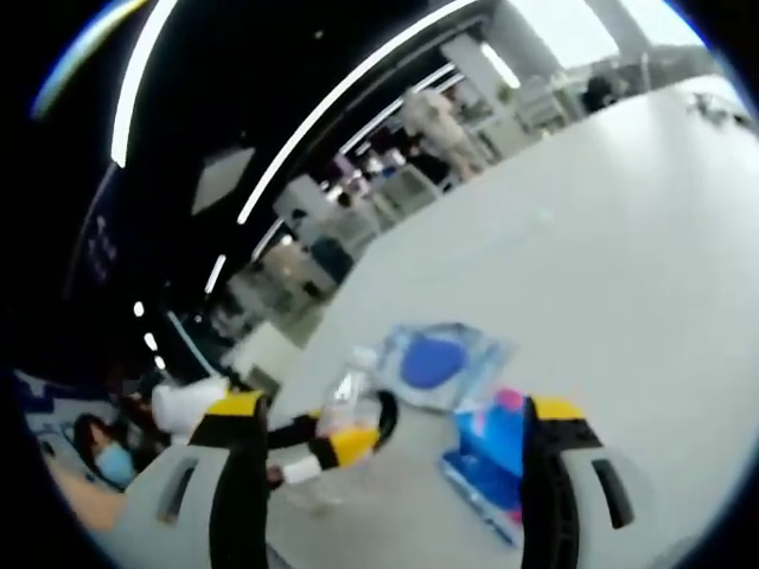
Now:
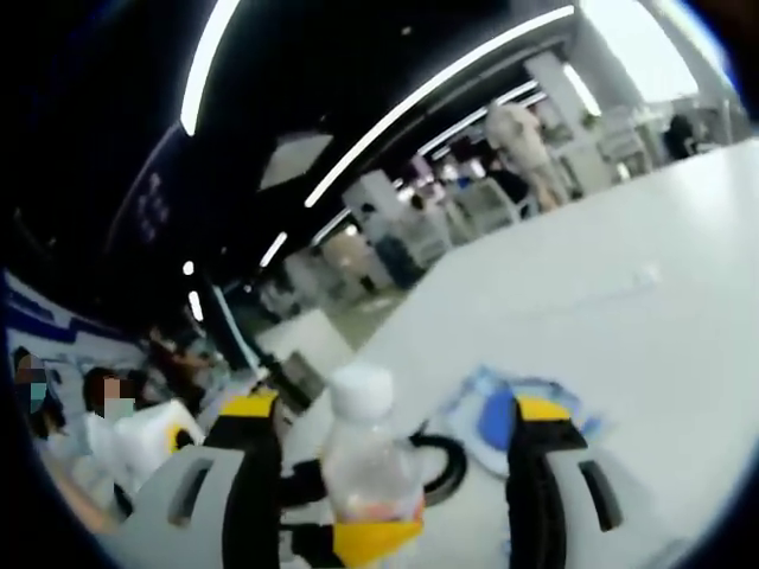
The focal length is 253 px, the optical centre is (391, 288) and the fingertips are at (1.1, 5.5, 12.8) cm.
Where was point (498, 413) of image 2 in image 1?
[416, 358]
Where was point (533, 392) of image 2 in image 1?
[442, 335]
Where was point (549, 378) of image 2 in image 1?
[455, 320]
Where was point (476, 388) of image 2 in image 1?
[397, 345]
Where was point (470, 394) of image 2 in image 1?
[393, 351]
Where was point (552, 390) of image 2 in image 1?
[457, 330]
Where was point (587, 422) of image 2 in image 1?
[487, 350]
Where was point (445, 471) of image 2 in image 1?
[381, 418]
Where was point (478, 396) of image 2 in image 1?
[399, 350]
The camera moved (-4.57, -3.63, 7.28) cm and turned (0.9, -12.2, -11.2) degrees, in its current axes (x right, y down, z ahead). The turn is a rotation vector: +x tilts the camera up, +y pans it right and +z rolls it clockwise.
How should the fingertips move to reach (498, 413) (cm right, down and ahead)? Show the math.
Match in image 1: (416, 358)
Lens distortion: too large to triangulate
Depth by eye ≈ 26.6 cm
Right of the camera ≈ 13.3 cm
Down from the camera ≈ 15.5 cm
From the fingertips = (right, down, depth) - fingertips = (13.3, 15.5, 26.6) - (1.1, 5.5, 12.8) = (12.2, 10.0, 13.8) cm
Would the fingertips close on that exact spot? no
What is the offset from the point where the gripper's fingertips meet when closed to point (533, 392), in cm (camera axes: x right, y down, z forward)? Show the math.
Match in image 1: (442, 335)
Lens distortion: too large to triangulate
Depth by eye ≈ 25.9 cm
Right of the camera ≈ 17.5 cm
Down from the camera ≈ 13.0 cm
From the fingertips = (right, down, depth) - fingertips = (17.5, 13.0, 25.9) - (1.1, 5.5, 12.8) = (16.4, 7.5, 13.1) cm
Would the fingertips close on that exact spot? no
